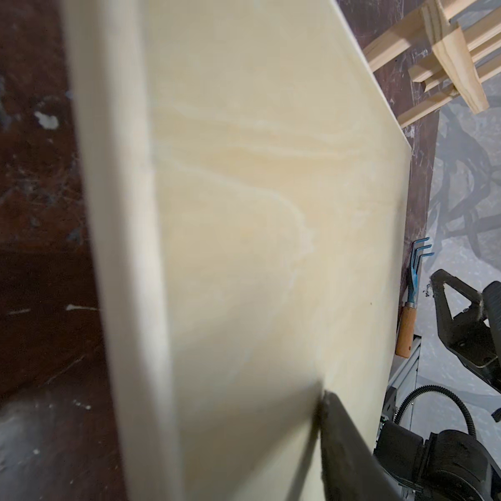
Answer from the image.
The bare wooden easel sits 17.5 cm from the camera.
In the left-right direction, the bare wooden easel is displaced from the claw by 12.2 cm right.
